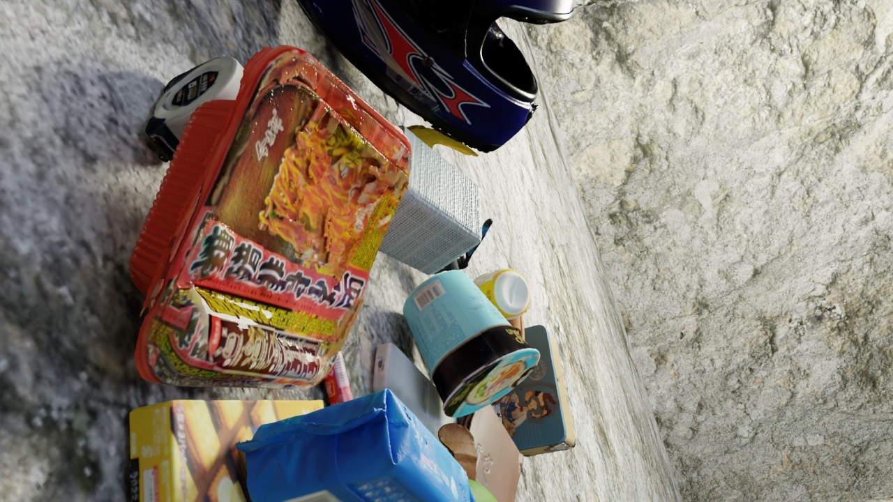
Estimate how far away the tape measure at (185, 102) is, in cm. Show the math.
Edges: (145, 144), (236, 59)
Actual size ≈ 7.9 cm
Apparent size = √((236 − 145)² + (144 − 59)²) = 125 px
Focal length ≈ 640 px
Distance from the camera = focal length × actual size ÷ apparent size = 640 × 7.9 ÷ 125 = 40.4 cm
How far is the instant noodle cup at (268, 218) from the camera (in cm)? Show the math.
Edges: (308, 52), (171, 385)
Actual size ≈ 21.7 cm
Apparent size = √((308 − 171)² + (385 − 52)²) = 360 px
Distance from the camera = focal length × actual size ÷ apparent size = 640 × 21.7 ÷ 360 = 38.6 cm
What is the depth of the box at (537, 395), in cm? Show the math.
Edges: (526, 327), (551, 452)
Actual size ≈ 18.0 cm
Apparent size = √((551 − 526)² + (452 − 327)²) = 127 px
Distance from the camera = focal length × actual size ÷ apparent size = 640 × 18.0 ÷ 127 = 90.7 cm
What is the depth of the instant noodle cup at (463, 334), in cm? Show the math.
Edges: (413, 291), (504, 396)
Actual size ≈ 14.1 cm
Apparent size = √((504 − 413)² + (396 − 291)²) = 139 px
Distance from the camera = focal length × actual size ÷ apparent size = 640 × 14.1 ÷ 139 = 64.9 cm
